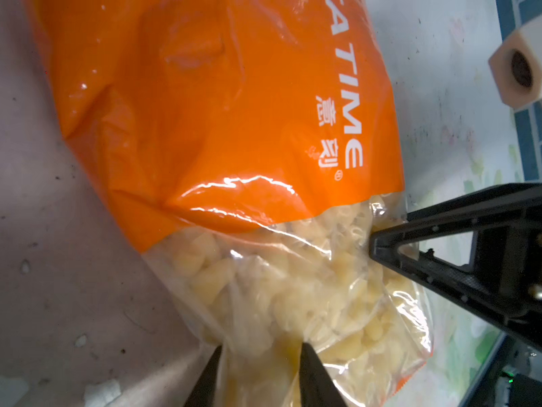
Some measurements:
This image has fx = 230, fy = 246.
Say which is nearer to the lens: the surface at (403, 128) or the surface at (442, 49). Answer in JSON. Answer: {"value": "surface at (403, 128)"}
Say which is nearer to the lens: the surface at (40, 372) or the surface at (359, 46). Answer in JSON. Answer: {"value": "surface at (40, 372)"}
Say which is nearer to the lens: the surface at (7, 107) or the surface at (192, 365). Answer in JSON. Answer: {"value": "surface at (7, 107)"}
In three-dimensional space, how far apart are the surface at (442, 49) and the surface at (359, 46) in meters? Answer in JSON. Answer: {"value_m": 0.229}
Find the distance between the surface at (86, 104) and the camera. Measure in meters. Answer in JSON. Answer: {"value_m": 0.073}
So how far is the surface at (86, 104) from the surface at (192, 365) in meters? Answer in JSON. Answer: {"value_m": 0.117}
